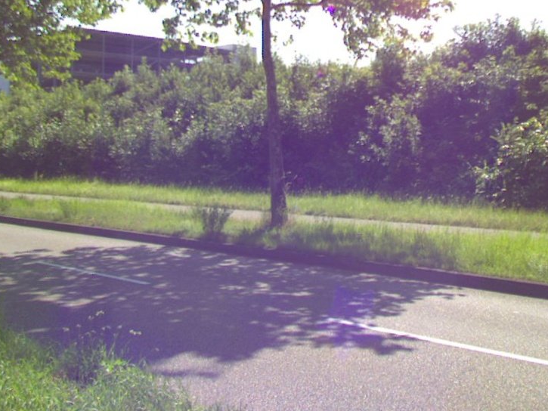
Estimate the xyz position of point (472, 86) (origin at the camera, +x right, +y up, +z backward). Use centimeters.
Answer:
(715, 417, -2670)

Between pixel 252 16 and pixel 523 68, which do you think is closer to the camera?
pixel 252 16

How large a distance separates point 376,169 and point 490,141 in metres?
4.00

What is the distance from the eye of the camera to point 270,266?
11772 millimetres

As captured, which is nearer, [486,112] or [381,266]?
[381,266]

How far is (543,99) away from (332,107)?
8158mm

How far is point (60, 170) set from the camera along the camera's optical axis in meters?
40.0

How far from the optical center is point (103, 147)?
1589 inches

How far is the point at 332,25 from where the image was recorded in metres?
16.8

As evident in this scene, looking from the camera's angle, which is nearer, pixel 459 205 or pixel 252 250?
pixel 252 250

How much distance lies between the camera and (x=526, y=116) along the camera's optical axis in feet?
84.0

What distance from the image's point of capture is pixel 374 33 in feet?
55.3

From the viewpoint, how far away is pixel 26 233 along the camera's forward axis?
55.3ft

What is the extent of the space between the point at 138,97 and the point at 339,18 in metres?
28.3

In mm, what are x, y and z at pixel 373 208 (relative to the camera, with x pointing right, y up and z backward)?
(2946, -61, -22278)

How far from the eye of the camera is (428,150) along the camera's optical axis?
25.9 m

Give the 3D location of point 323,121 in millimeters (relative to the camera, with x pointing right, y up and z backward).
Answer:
(1943, 3186, -29048)

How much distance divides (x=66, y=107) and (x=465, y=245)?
1596 inches

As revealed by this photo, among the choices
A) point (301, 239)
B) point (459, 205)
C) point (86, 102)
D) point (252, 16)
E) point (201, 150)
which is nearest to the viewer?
point (301, 239)

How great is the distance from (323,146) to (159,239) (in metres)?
15.7

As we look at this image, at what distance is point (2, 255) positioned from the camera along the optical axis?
12798 mm

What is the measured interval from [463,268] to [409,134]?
16285 millimetres

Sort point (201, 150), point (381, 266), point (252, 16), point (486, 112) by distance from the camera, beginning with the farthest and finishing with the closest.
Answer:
point (201, 150) → point (486, 112) → point (252, 16) → point (381, 266)
